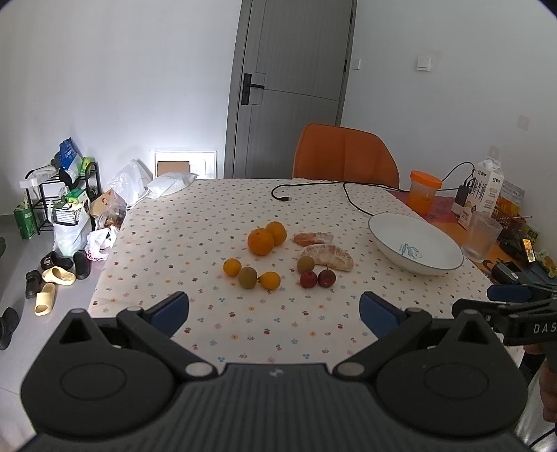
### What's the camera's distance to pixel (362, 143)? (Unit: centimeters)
Close to 100.2 cm.

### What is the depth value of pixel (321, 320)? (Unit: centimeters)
30.0 cm, roughly.

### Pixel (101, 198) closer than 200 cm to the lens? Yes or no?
Yes

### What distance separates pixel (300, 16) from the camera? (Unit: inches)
Approximately 55.3 in.

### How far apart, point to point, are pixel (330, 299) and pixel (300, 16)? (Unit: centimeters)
Around 199.2 cm.

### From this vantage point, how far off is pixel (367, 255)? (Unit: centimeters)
Approximately 44.0 cm.

